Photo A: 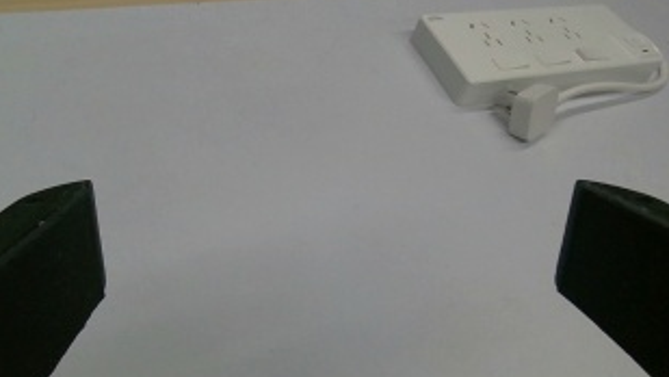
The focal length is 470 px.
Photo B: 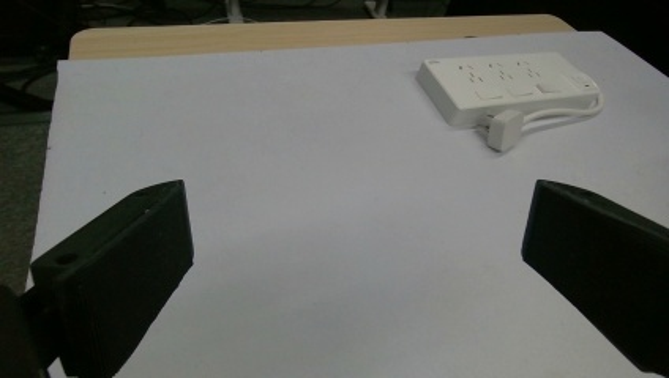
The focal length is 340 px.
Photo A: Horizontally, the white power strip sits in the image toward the right.
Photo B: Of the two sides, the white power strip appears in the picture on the right.
